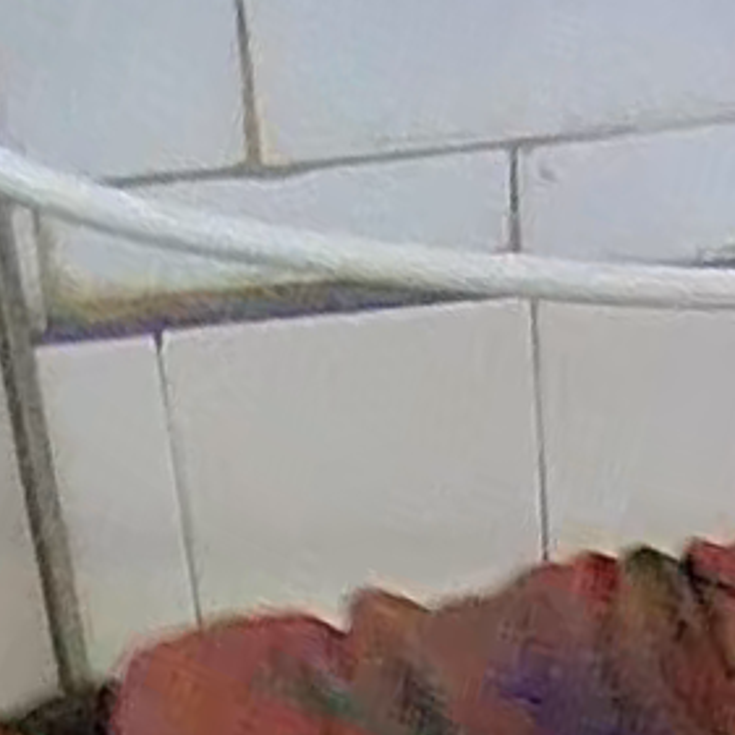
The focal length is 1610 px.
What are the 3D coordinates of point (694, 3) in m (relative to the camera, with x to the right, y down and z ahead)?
(0.219, -0.246, 1.115)

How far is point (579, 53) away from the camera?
3.799ft

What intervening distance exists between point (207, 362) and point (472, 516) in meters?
0.188

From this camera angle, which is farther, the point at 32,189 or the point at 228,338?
the point at 228,338

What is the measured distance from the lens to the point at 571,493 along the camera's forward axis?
946 millimetres

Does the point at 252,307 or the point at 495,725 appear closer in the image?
the point at 495,725

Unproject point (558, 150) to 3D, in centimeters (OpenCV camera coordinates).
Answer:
(9.4, -10.9, 81.8)

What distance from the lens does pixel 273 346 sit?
0.880m

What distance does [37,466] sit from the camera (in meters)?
0.881

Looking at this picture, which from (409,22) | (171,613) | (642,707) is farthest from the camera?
(409,22)

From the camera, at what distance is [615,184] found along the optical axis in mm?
836

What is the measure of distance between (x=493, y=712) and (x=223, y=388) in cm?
62.1

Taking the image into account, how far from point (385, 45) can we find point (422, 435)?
384 mm

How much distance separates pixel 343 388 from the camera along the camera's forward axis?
0.895 m

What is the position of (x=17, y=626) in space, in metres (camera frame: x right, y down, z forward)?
(-0.203, 0.151, 0.923)

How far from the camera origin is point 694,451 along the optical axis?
925 millimetres

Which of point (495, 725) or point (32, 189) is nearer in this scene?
point (495, 725)

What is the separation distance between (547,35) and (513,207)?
33.4 centimetres

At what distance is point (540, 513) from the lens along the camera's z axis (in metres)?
0.959

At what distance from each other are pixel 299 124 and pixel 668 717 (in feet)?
3.415

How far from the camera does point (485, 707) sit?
0.303 metres

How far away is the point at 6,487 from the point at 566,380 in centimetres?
30.9

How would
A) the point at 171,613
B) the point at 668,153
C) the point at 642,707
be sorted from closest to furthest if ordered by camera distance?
the point at 642,707 → the point at 668,153 → the point at 171,613
